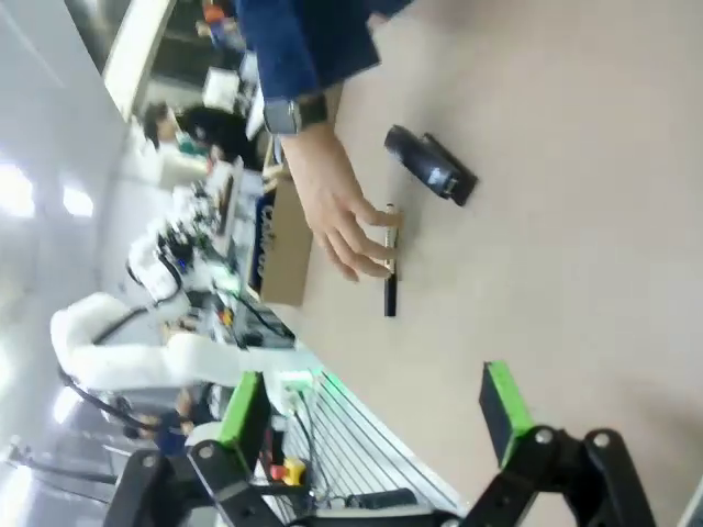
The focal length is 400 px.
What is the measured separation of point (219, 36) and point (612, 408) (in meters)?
5.022

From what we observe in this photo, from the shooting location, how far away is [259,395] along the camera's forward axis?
0.132m

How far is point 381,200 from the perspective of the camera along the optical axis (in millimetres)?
528

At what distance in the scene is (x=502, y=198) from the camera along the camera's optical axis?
319mm

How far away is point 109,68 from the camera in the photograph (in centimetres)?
442.3

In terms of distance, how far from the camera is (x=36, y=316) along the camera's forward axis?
9.219ft

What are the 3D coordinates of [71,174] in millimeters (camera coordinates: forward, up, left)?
(3263, 983, 2877)

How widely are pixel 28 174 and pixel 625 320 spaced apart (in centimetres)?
347.4

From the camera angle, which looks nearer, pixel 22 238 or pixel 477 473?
pixel 477 473

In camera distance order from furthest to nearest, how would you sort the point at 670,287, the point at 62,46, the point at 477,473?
1. the point at 62,46
2. the point at 477,473
3. the point at 670,287

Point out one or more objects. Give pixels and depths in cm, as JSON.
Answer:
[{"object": "marker", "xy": [391, 296], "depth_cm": 45.6}]

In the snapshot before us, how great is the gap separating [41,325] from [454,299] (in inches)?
159.04

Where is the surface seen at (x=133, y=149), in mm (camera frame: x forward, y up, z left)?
(5035, 1770, 3228)

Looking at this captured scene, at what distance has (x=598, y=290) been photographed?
0.223 meters

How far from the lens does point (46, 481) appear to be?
236.9 cm

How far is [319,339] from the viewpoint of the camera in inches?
26.01

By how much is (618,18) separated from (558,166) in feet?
0.445

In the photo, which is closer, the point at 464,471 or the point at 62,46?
the point at 464,471
